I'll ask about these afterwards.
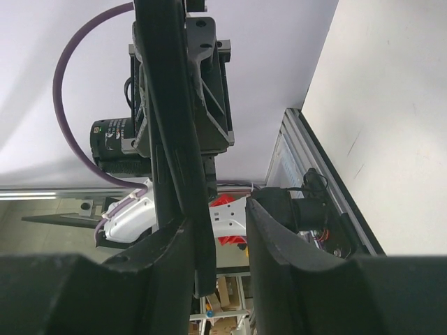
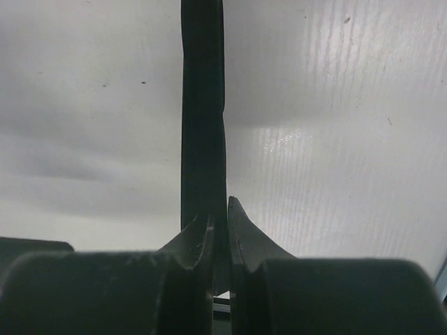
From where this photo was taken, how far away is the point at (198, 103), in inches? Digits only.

6.2

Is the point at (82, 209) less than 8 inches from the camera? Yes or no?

No

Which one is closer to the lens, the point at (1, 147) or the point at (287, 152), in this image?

point at (287, 152)

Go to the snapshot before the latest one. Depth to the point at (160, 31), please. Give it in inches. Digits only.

3.3

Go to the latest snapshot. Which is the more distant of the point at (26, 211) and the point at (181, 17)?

point at (26, 211)

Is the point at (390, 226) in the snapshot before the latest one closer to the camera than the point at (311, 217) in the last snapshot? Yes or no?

No

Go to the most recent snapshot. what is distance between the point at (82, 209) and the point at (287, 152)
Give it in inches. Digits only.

8.0

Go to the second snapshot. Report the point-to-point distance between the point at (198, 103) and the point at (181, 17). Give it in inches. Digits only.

2.3

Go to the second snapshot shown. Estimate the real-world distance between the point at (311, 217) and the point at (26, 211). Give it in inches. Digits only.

11.3

